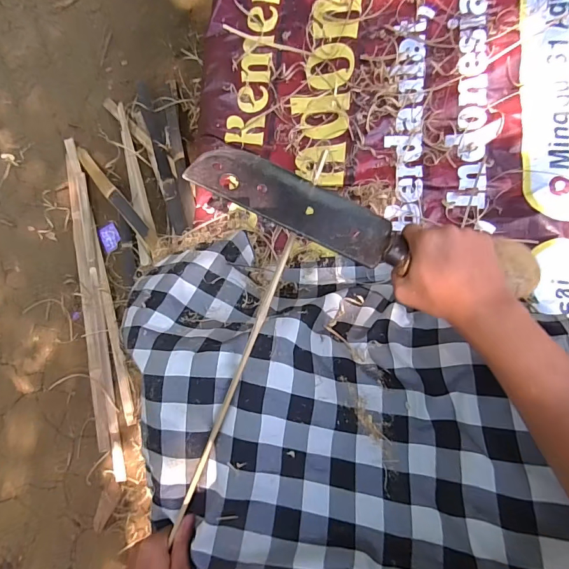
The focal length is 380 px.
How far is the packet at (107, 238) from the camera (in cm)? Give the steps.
Edge pixels: (104, 225), (115, 251)
Physical span ≈ 8.4 cm
Apparent span = √((115 - 104)² + (251 - 225)²) = 28 px
Distance = focal length · physical span / apparent span = 380 · 8.4 / 28 = 114.0 cm
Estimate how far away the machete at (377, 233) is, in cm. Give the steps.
Edge pixels: (186, 170), (537, 285)
Physical span ≈ 38.2 cm
Apparent span = √((537 - 186)² + (285 - 170)²) = 369 px
Distance = focal length · physical span / apparent span = 380 · 38.2 / 369 = 39.3 cm
